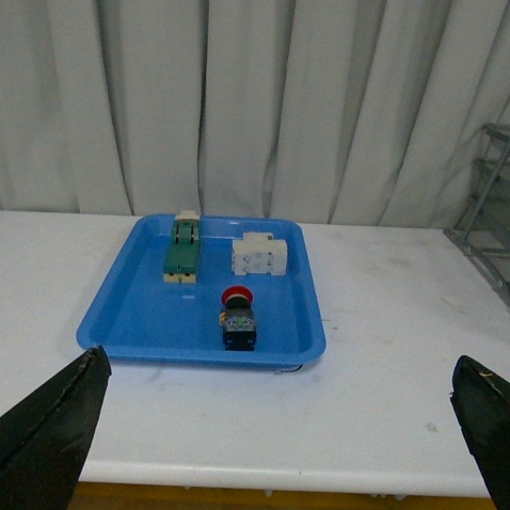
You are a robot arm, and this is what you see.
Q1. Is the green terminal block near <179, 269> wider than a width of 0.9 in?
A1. yes

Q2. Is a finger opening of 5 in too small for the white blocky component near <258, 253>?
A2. no

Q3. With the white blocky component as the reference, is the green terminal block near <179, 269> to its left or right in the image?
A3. left

